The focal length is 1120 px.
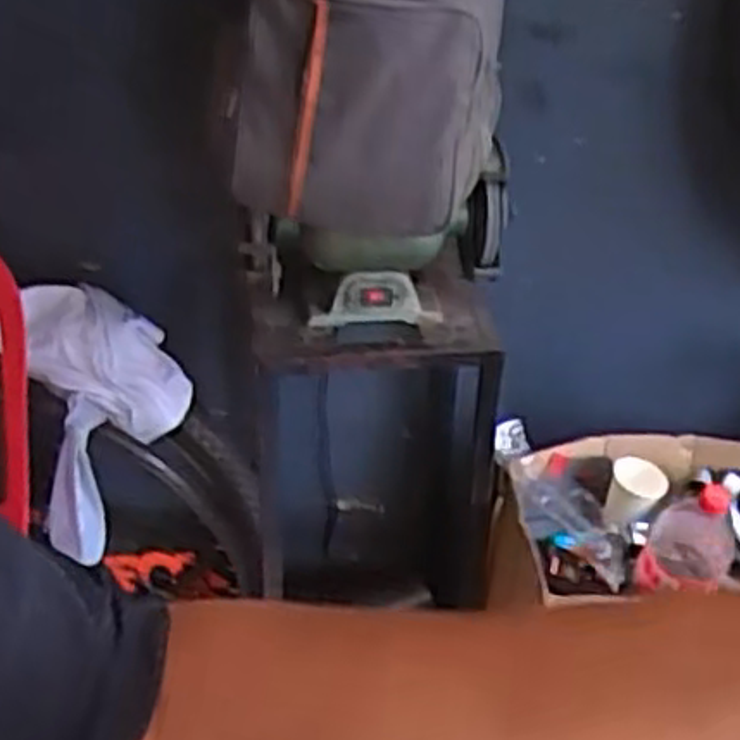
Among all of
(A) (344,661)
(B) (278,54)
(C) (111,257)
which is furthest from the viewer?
(C) (111,257)

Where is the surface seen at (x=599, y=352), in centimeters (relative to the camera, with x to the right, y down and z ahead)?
(30.3, -2.3, 148.9)

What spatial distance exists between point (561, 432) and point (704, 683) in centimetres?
128.1

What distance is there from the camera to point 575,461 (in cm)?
145.6

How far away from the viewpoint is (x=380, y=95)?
1.06 m

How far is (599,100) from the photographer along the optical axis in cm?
131.5

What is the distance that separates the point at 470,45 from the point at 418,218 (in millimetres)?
201

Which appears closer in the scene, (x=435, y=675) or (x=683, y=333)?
(x=435, y=675)

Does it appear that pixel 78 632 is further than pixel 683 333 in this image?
No

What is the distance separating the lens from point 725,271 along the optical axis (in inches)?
54.03

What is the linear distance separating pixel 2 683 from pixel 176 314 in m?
1.29

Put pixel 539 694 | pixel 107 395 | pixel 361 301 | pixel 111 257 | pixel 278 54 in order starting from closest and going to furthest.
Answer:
pixel 539 694 < pixel 278 54 < pixel 361 301 < pixel 107 395 < pixel 111 257

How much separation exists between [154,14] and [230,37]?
259 millimetres

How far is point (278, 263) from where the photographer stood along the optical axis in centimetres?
123.1

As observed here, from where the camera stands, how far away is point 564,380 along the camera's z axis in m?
1.52

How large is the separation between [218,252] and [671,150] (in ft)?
1.98

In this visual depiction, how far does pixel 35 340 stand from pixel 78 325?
0.06 m

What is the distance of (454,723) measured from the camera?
32.6cm

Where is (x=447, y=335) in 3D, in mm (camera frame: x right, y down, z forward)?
(88, -40, 1276)

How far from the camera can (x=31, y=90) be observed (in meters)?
1.48

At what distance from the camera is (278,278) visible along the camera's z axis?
1.25m

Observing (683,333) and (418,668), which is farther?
(683,333)

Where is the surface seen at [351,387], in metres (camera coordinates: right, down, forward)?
(-0.027, 0.024, 1.597)
